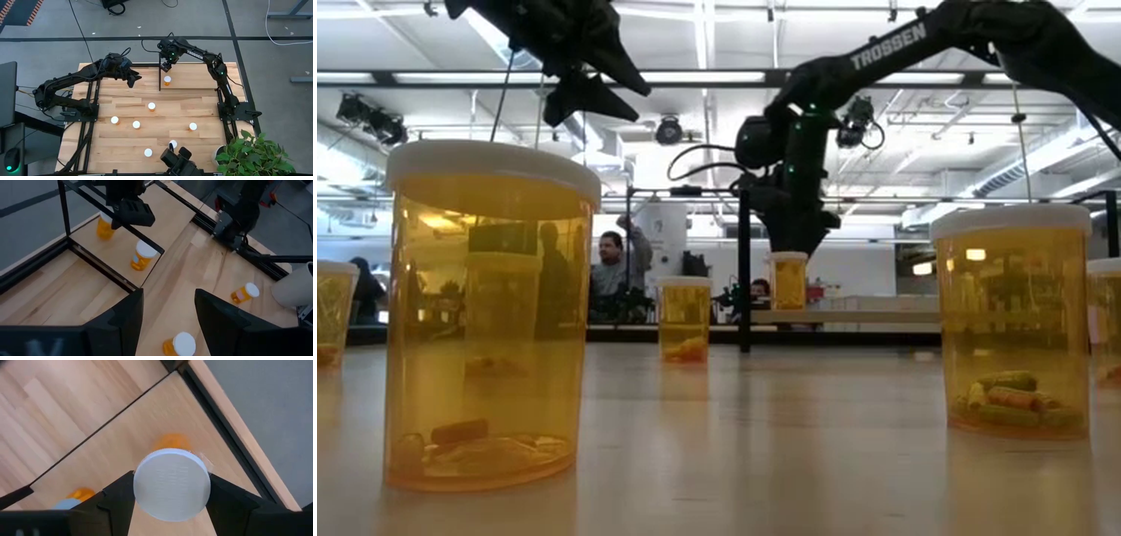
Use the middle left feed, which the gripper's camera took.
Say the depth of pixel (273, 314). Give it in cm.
52.9
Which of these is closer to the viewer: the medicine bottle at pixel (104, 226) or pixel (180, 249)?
medicine bottle at pixel (104, 226)
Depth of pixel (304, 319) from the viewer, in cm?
56.8
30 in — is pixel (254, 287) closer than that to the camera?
yes
